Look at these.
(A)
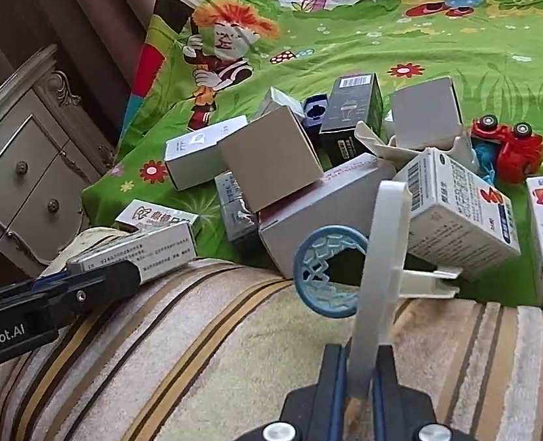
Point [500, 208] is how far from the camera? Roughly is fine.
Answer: around 20 cm
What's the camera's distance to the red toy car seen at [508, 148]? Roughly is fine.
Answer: around 23 cm
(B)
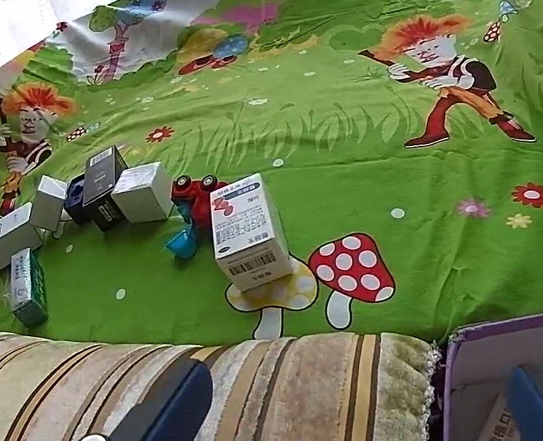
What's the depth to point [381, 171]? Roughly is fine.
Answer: around 31 cm
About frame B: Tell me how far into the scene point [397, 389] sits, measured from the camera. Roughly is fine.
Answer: around 17 cm
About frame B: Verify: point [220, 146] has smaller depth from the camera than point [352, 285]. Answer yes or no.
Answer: no
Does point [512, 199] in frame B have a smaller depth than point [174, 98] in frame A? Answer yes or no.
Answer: yes
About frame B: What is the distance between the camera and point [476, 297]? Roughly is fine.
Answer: around 21 cm
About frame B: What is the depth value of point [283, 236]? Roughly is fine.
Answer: around 28 cm
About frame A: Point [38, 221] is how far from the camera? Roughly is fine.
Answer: around 72 cm
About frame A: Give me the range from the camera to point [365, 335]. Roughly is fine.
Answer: around 10 cm
